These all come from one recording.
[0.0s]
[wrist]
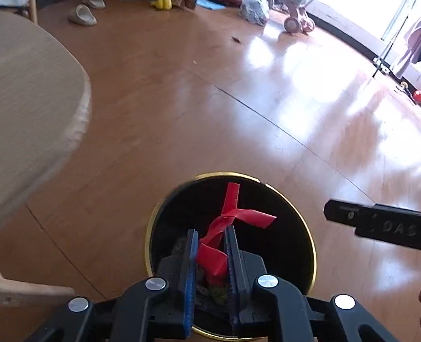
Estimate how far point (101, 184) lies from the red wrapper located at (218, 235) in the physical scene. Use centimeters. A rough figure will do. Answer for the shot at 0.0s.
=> 55 centimetres
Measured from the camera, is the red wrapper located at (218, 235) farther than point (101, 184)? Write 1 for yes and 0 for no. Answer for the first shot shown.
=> 0
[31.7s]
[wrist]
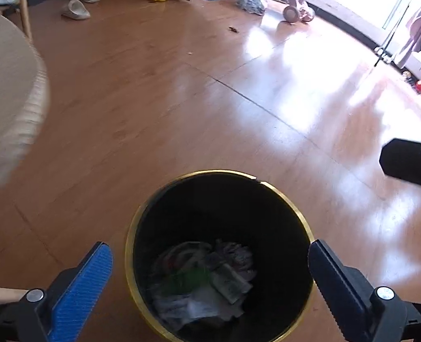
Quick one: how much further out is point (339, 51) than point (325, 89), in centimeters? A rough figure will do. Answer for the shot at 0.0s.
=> 72 centimetres
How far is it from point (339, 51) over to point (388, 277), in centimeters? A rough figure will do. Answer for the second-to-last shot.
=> 216 centimetres
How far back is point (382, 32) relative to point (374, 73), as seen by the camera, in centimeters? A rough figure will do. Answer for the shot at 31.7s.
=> 37 centimetres
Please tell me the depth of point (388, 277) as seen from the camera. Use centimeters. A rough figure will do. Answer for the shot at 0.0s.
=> 64 centimetres
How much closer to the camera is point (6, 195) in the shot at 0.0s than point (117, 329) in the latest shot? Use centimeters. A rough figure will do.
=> 30 centimetres
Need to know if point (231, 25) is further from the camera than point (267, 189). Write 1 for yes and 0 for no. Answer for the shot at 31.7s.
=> 1
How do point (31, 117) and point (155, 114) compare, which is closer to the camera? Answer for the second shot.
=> Point (31, 117)
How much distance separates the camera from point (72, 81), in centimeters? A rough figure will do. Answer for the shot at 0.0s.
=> 15 centimetres
